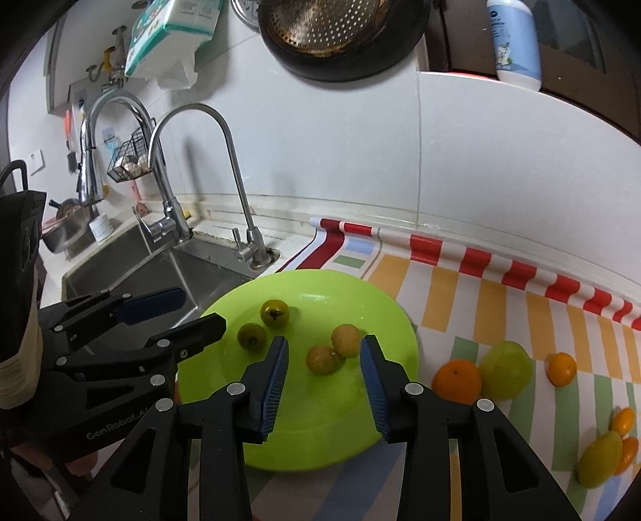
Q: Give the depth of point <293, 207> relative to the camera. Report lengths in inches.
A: 16.1 in
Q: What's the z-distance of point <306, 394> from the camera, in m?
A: 0.185 m
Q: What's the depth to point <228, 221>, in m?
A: 0.504 m
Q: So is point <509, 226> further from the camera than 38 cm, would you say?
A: nope
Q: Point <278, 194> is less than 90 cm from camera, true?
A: yep
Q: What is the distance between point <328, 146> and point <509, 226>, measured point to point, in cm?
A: 26.6 cm
